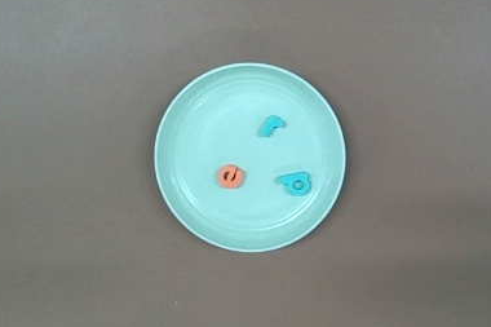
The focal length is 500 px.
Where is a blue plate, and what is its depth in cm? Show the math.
Pixel: (255, 118)
Opposite edges: (154, 157), (345, 157)
Apparent size = 345 - 154 = 191 px
True size ≈ 19.9 cm
Depth = focal length · true size / apparent size = 500 · 19.9 / 191 = 52.1 cm
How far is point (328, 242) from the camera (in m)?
0.564
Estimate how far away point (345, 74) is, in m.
0.531
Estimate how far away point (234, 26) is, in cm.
52.1
